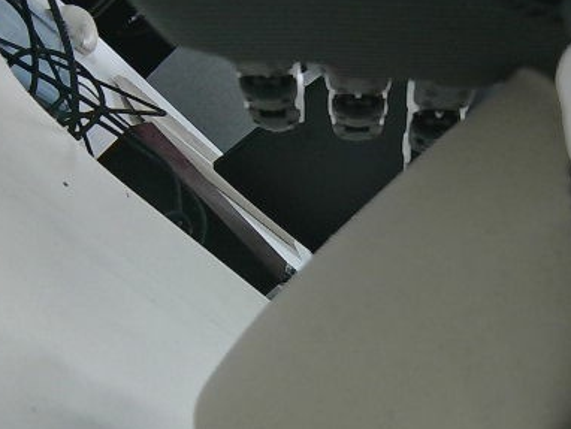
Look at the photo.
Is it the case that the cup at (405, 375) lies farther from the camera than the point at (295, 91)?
No
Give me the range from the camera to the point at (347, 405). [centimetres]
11.7 centimetres
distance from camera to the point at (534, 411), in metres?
0.104 metres
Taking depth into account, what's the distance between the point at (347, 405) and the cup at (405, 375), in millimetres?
13 millimetres
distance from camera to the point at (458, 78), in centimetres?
9.7 centimetres
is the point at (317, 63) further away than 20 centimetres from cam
No
